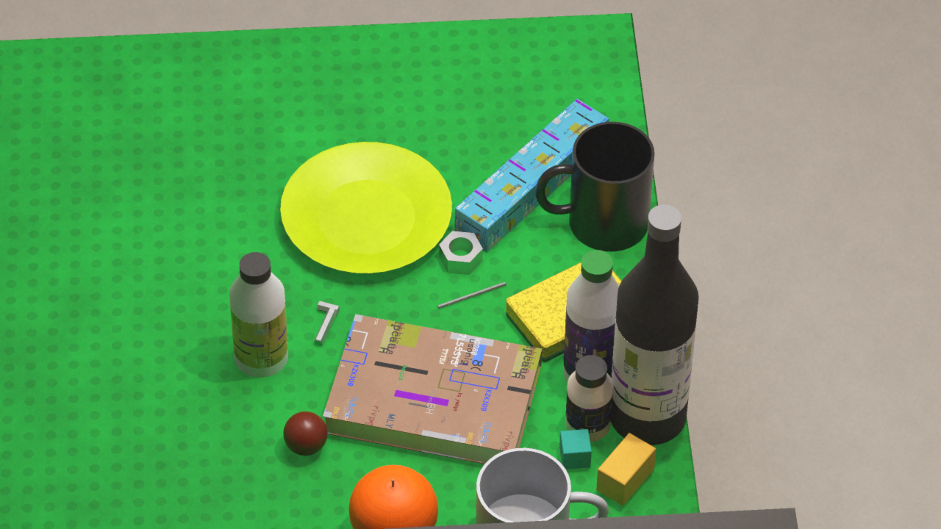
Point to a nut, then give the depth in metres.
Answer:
(458, 244), 3.259 metres

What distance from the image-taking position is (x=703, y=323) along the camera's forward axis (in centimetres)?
416.4

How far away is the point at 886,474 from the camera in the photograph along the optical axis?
4.016 metres

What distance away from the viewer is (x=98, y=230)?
10.759ft

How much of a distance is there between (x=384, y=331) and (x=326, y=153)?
0.248 metres

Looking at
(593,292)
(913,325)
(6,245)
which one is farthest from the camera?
(913,325)

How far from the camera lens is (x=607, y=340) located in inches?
121.74

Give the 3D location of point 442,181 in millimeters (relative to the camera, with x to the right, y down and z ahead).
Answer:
(-28, -85, 3297)

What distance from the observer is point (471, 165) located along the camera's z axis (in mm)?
3338

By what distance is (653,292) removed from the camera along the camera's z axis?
9.691 ft

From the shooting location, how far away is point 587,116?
131.13 inches

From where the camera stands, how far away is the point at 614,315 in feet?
10.065

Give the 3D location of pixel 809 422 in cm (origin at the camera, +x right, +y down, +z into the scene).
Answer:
(43.0, 20.0, 406.6)

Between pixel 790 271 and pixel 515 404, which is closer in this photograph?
pixel 515 404

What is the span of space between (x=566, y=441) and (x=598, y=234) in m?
0.262

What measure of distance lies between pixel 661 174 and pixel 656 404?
1289mm

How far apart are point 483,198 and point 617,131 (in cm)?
15.3

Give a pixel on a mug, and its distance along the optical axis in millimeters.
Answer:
(606, 186), 3188 millimeters

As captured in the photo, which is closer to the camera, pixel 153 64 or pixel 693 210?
pixel 153 64
